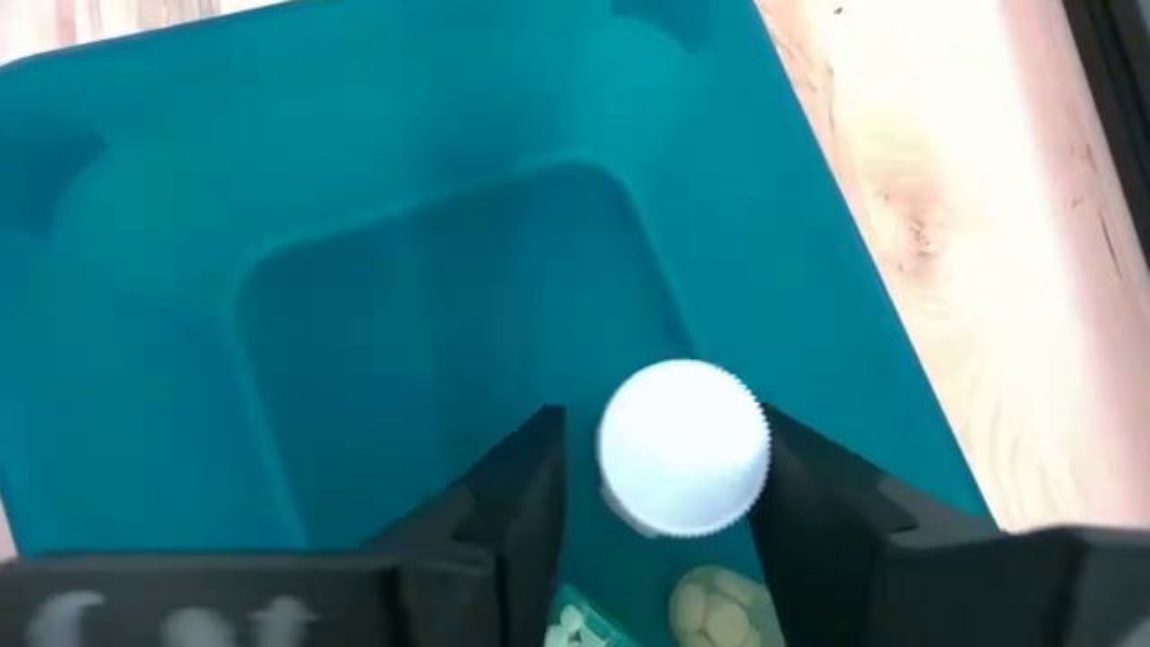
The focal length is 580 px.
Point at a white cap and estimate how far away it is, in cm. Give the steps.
Location: (692, 405)
Opposite edges: (683, 360), (683, 538)
Span in pixels = 538 - 360 = 178 px
Real span ≈ 2.7 cm
Depth = focal length * real span / span in pixels = 580 * 2.7 / 178 = 8.8 cm
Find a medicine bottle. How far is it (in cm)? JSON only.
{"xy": [683, 448], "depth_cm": 8.9}
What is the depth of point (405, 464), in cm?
14.2
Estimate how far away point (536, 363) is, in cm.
15.4
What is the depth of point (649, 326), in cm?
16.2
